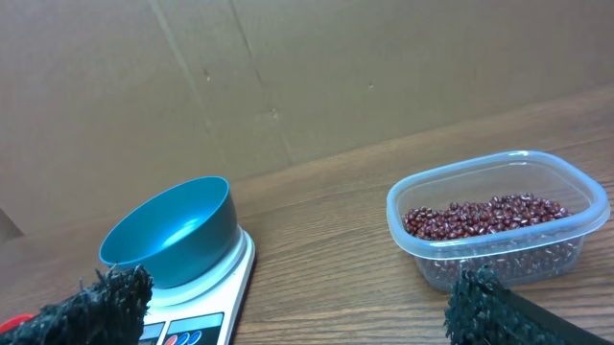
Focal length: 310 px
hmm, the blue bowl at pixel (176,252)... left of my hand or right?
Left.
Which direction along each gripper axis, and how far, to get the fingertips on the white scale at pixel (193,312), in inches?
4.8 in left, 8.2 in down and 6.7 in forward.
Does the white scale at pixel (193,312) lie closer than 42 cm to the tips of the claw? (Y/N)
Y.
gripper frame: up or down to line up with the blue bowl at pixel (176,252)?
Down.
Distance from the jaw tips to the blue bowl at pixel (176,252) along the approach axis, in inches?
7.3 in.
